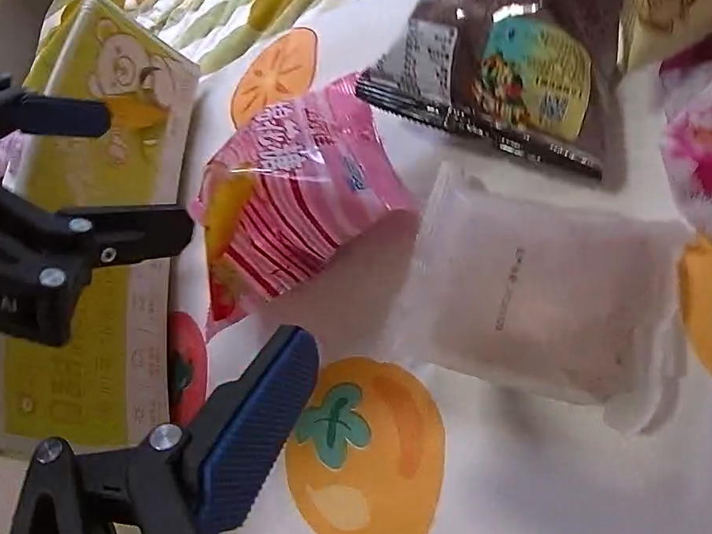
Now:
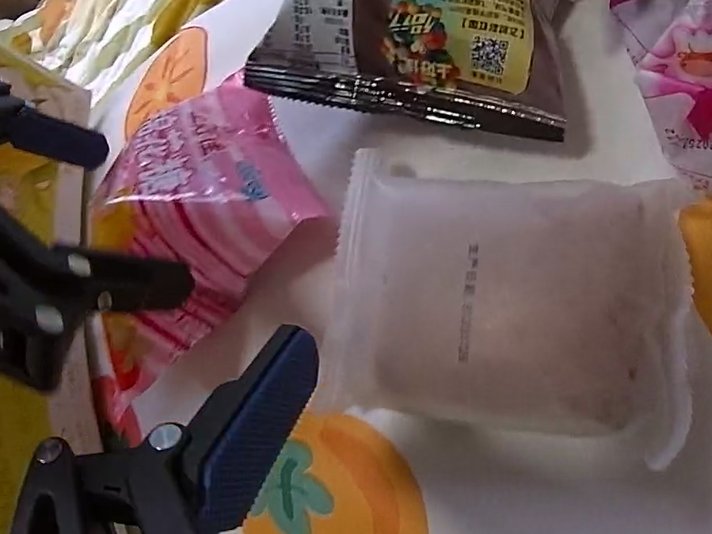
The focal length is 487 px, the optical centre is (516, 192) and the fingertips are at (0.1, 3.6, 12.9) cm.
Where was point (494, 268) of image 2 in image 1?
[532, 268]
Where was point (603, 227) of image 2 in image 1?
[616, 252]
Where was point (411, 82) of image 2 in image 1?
[492, 118]
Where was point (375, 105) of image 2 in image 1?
[462, 130]
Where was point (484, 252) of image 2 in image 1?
[527, 254]
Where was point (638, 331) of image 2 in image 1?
[629, 331]
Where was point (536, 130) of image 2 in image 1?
[582, 169]
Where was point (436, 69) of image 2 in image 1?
[512, 111]
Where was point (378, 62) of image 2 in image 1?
[468, 98]
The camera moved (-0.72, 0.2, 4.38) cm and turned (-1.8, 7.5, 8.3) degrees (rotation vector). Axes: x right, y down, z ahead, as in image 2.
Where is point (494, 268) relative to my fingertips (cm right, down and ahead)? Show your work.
Match in image 1: (532, 268)
Lens distortion: small
With the camera's turn undone = (532, 268) rotated by (1.8, -7.5, -8.3) degrees = (478, 254)
Disparity in x = 478 - 494 = -16 px
Pixels from centre = 478 - 516 = -38 px
Depth = (focal length * move right - pixels from centre * move ahead) / disparity = (487 * (-0.72) - (-38) * 4.38) / (-16) = (-350.64 - (-166.44)) / (-16) = -184.2 / (-16) = 11.5 cm
Right of the camera = (x - centre x) * depth / focal length = (494 - 516) * 11.5 / 487 = -0.5 cm
Down from the camera = (y - centre y) * depth / focal length = (268 - 192) * 11.5 / 487 = 1.8 cm
From the fingertips = (right, down, depth) - fingertips = (-0.5, 1.8, 11.5) - (0.1, 3.6, 12.9) = (-0.6, -1.8, -1.4) cm
Between the fingers? no
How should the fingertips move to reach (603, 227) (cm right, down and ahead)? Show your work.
Match in image 1: (616, 252)
Lens distortion: small
With the camera's turn undone = (616, 252) rotated by (1.8, -7.5, -8.3) degrees = (557, 225)
Disparity in x = 557 - 603 = -46 px
Pixels from centre = 557 - 516 = 41 px
Depth = (focal length * move right - pixels from centre * move ahead) / disparity = (487 * (-0.72) - 41 * 4.38) / (-46) = (-350.64 - 179.58) / (-46) = -530.22 / (-46) = 11.5 cm
Right of the camera = (x - centre x) * depth / focal length = (603 - 516) * 11.5 / 487 = 2.1 cm
Down from the camera = (y - centre y) * depth / focal length = (227 - 192) * 11.5 / 487 = 0.8 cm
From the fingertips = (right, down, depth) - fingertips = (2.1, 0.8, 11.5) - (0.1, 3.6, 12.9) = (2.0, -2.8, -1.4) cm
Between the fingers? no
